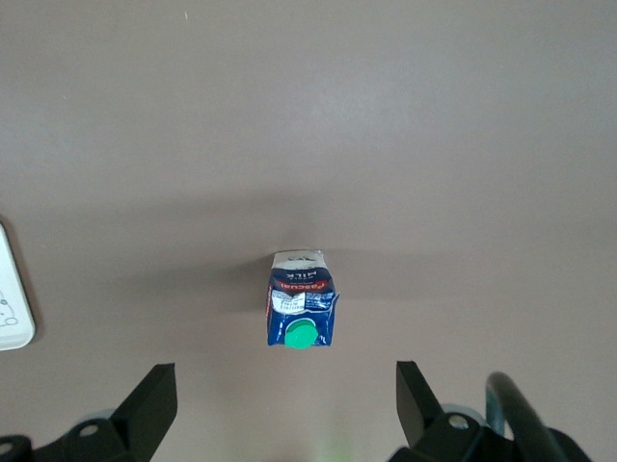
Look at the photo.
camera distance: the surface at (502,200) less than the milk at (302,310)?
No

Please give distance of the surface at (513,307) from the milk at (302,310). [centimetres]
40.9 centimetres

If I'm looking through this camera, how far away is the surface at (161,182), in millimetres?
542 millimetres

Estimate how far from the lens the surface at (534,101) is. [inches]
20.8 inches

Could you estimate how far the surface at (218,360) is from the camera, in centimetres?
61.4 centimetres

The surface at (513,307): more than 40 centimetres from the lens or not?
Yes

